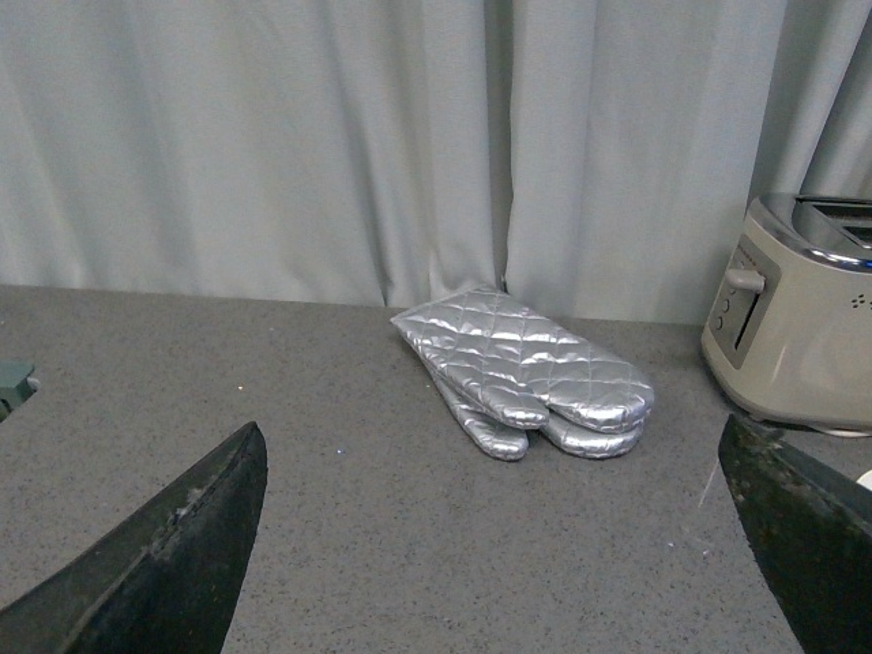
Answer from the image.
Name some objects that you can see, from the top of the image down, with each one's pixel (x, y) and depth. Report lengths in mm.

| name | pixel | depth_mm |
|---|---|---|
| white curtain | [592, 158] | 591 |
| beige toaster | [788, 327] | 477 |
| silver oven mitt | [512, 363] | 565 |
| silver oven mitt | [570, 438] | 490 |
| silver oven mitt | [497, 440] | 482 |

